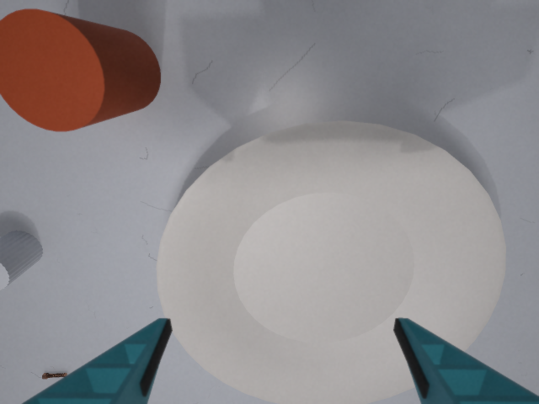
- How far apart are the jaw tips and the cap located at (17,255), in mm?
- It measures 183 mm.
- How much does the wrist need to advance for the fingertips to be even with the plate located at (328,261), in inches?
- 3.7 in along the approach axis.
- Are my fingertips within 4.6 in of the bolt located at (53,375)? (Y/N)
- N.
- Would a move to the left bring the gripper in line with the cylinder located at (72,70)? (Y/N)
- Y.
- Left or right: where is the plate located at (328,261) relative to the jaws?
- My answer: right.
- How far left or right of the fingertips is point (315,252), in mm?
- Something like 23 mm to the right.
